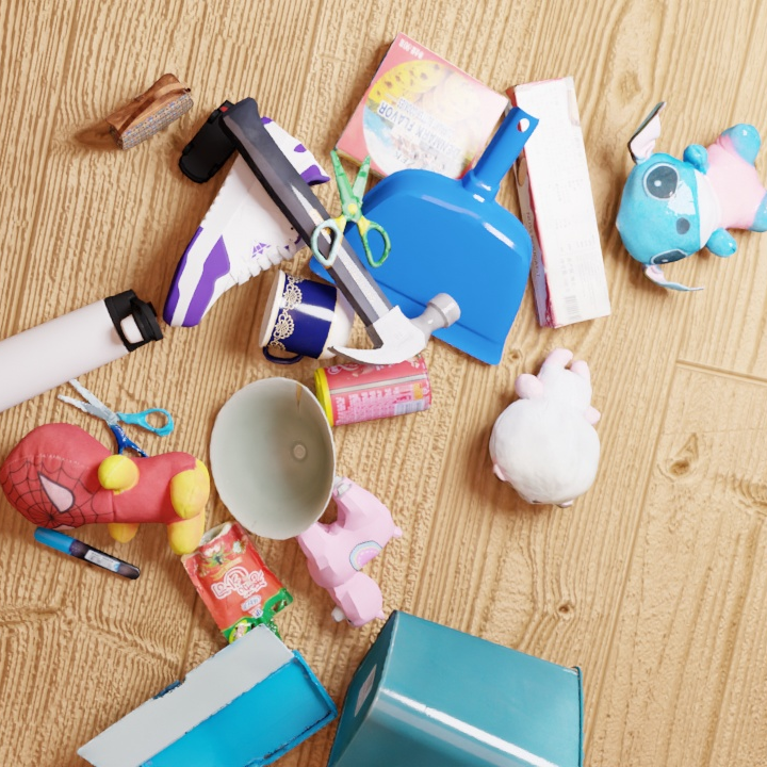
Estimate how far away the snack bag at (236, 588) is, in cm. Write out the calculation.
Edge pixels: (213, 528), (279, 636)
Actual size ≈ 14.2 cm
Apparent size = sqrt((279 - 213)^2 + (636 - 528)^2) = 127 px
Focal length ≈ 980 px
Depth = focal length * actual size / apparent size = 980 * 14.2 / 127 = 109.6 cm
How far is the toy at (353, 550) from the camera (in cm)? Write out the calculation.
Edge pixels: (348, 478), (349, 623)
Actual size ≈ 16.2 cm
Apparent size = sqrt((349 - 348)^2 + (623 - 478)^2) = 145 px
Depth = focal length * actual size / apparent size = 980 * 16.2 / 145 = 109.5 cm
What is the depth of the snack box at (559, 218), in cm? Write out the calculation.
Edge pixels: (535, 81), (574, 324)
Actual size ≈ 28.0 cm
Apparent size = sqrt((574 - 535)^2 + (324 - 81)^2) = 246 px
Depth = focal length * actual size / apparent size = 980 * 28.0 / 246 = 111.5 cm
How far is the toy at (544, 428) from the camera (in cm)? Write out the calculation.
Edge pixels: (558, 348), (558, 506)
Actual size ≈ 18.0 cm
Apparent size = 506 - 348 = 158 px
Depth = focal length * actual size / apparent size = 980 * 18.0 / 158 = 111.6 cm
